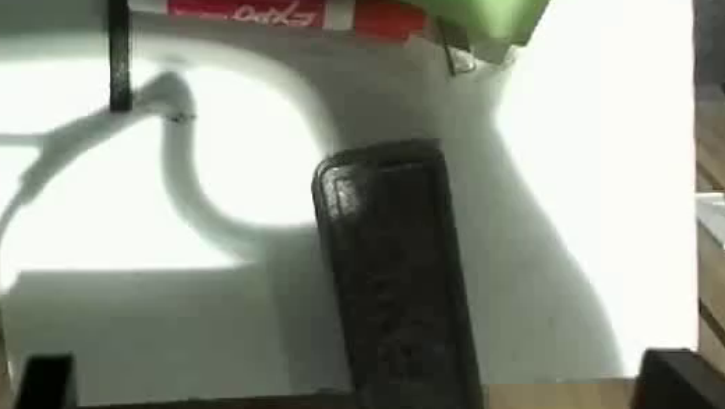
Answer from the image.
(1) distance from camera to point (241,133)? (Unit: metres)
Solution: about 0.445 m
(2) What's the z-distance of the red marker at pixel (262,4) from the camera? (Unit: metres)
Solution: about 0.431 m
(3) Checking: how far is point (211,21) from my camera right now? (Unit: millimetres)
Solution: about 438 mm
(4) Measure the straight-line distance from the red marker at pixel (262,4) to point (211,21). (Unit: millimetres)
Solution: about 24 mm
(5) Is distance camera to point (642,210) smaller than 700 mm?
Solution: yes
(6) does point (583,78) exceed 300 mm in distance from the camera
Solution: yes
